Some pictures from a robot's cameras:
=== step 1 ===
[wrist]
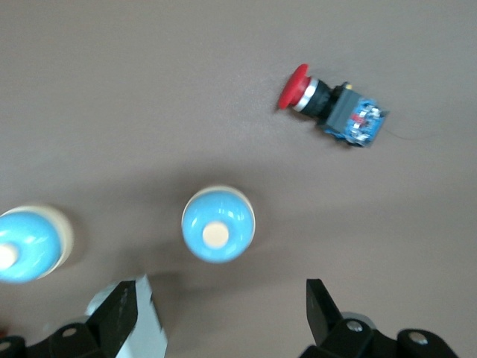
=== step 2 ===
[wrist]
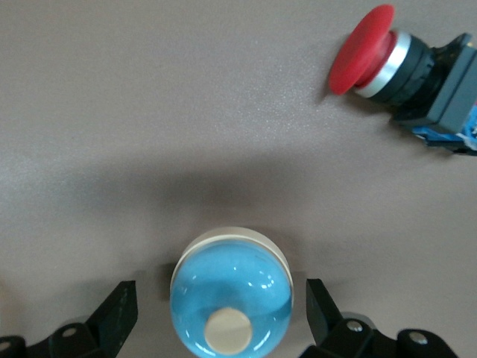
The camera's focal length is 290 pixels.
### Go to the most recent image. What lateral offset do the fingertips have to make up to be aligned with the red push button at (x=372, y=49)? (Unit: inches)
2.3 to the right

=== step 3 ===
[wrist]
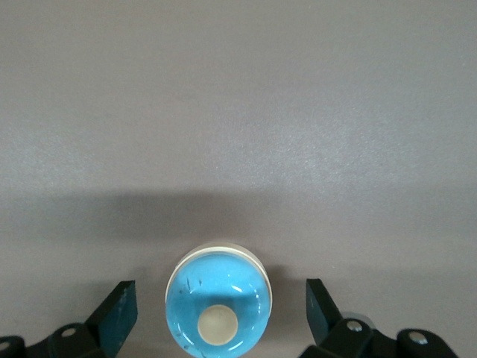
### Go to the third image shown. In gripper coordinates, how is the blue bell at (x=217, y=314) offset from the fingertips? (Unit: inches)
0.0 to the left; 0.2 down; 0.9 back

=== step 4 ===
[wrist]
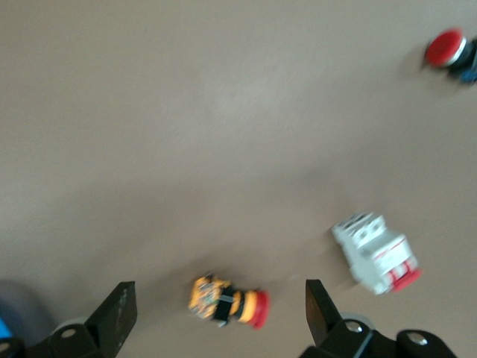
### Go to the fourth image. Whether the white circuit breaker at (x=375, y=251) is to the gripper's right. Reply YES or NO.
YES

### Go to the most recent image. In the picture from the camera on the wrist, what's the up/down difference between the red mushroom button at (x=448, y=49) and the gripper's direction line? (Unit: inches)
7.3 up

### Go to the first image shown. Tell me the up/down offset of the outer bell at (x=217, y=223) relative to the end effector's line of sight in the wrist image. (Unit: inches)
0.8 up

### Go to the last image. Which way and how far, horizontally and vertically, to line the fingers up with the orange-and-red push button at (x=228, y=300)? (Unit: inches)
0.0 to the right; 2.9 down

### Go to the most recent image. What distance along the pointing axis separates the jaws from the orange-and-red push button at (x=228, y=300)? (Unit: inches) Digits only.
4.5

